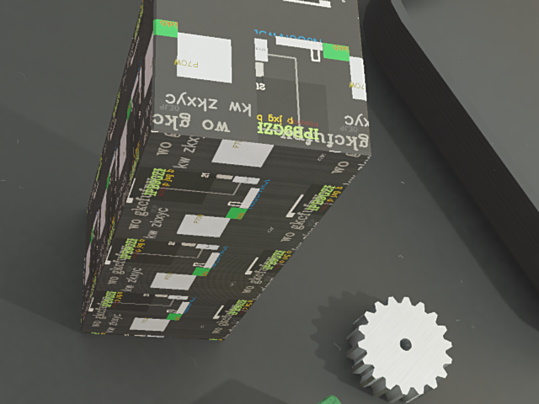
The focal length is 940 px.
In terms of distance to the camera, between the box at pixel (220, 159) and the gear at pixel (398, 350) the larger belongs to the gear.
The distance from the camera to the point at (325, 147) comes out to 11.7 inches.
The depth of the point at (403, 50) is 21.8 inches.
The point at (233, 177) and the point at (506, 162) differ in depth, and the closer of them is the point at (233, 177).
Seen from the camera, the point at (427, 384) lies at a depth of 18.7 inches.
